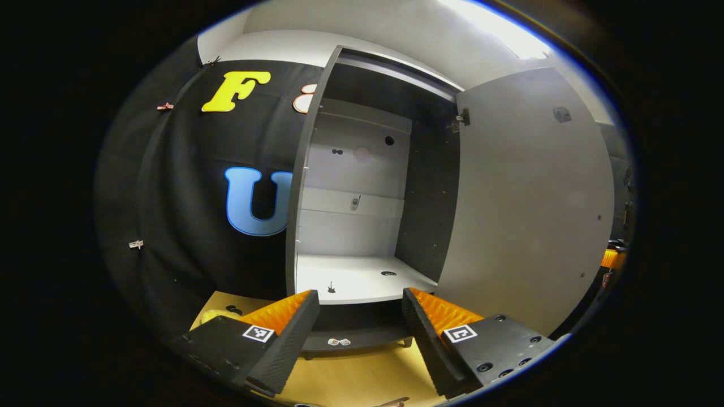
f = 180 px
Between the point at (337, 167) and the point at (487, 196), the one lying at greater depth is the point at (337, 167).
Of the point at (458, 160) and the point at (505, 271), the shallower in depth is the point at (505, 271).
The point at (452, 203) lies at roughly 0.409 meters from the camera.
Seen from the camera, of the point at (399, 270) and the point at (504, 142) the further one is the point at (399, 270).
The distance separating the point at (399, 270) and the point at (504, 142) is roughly 0.484 meters.
